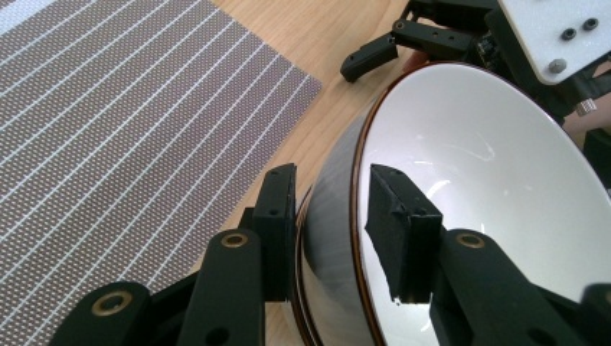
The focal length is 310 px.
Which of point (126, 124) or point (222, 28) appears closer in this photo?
point (126, 124)

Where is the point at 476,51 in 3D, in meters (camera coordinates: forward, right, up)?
(0.185, 0.101, 0.073)

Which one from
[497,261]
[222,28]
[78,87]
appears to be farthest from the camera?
[222,28]

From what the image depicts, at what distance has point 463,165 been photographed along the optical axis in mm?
165

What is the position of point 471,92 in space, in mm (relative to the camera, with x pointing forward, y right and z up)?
(136, 73, 35)

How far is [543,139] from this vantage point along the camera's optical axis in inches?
5.76

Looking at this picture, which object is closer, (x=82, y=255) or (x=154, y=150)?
(x=82, y=255)

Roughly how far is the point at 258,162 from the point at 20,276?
0.408 ft

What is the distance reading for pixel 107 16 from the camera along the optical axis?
7.37 inches

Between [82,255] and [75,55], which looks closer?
[82,255]

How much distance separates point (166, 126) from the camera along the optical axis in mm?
180

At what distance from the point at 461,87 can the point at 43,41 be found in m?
0.217

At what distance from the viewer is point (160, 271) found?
0.520ft

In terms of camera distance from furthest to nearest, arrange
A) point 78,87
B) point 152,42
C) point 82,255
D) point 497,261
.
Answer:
point 152,42 > point 78,87 > point 82,255 > point 497,261

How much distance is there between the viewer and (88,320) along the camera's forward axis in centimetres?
5.0

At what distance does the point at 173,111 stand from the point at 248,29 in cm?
8.3

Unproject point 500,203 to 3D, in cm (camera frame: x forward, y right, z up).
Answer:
(16.7, 10.4, -1.6)

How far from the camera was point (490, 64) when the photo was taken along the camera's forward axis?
0.178m

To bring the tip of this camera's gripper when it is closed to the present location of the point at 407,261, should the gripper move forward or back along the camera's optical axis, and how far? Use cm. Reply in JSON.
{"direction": "back", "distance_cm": 4.0}

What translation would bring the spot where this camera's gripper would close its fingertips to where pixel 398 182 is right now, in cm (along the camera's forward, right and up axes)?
(-2.7, 1.6, 0.5)

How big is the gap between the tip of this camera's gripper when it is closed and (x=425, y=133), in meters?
0.069

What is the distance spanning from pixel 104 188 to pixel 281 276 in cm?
13.1

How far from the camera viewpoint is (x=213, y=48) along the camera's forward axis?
0.675 feet

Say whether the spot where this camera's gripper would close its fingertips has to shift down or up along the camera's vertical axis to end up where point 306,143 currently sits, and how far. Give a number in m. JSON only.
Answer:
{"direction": "up", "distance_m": 0.027}

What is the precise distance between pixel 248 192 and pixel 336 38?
144mm

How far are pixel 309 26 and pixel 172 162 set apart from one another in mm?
146

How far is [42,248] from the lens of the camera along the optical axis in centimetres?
14.4
